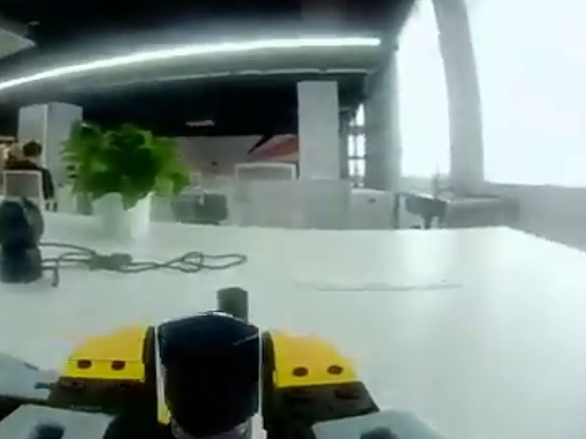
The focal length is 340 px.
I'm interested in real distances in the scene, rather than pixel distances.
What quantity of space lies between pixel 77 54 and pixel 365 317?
471.2cm

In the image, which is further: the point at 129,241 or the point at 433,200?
the point at 433,200

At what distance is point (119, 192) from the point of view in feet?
2.649

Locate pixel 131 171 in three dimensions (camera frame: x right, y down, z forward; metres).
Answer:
(-0.410, -0.117, 0.804)

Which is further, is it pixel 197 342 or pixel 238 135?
pixel 238 135

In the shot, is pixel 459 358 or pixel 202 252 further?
pixel 202 252

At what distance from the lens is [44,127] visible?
12.262ft

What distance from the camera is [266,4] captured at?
306.6cm

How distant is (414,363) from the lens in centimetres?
32.4

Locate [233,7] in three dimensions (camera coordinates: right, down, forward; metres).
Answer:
(-0.546, -2.207, 3.075)

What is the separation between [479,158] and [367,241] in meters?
1.594

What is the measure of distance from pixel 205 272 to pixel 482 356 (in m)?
0.509

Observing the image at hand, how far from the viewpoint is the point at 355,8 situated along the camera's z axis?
10.710ft

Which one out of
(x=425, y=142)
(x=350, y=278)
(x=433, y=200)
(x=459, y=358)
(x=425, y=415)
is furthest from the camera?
(x=425, y=142)

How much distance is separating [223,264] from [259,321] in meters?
0.306

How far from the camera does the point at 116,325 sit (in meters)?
0.367

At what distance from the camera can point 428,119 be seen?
10.251 feet

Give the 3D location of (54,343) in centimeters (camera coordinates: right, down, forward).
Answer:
(-24.4, 14.7, 29.0)

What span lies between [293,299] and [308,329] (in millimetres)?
110

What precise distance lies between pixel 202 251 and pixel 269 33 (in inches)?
145.54

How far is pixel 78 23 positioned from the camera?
2.811 m

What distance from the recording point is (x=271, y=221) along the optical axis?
151.8cm

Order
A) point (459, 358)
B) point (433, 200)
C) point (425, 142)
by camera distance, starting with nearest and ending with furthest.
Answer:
point (459, 358) → point (433, 200) → point (425, 142)
